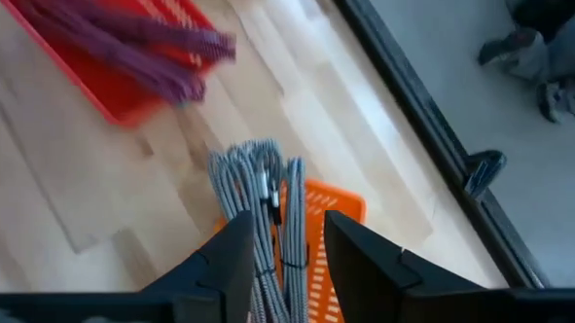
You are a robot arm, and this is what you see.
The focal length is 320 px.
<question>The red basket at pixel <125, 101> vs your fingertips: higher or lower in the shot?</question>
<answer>In the shot, the red basket at pixel <125, 101> appears higher than the fingertips.</answer>
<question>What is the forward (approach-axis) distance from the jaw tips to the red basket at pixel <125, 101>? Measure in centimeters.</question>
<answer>Roughly 18.0 centimeters.</answer>
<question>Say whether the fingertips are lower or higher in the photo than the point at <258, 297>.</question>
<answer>In the photo, the fingertips appear higher than the point at <258, 297>.</answer>
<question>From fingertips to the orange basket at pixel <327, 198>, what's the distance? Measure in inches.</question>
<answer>Roughly 6.3 inches.</answer>
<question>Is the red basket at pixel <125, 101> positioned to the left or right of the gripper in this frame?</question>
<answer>That's left.</answer>
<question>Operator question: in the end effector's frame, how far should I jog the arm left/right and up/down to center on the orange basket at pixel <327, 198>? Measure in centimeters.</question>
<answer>Move 4.0 centimeters right and 5.6 centimeters down.</answer>
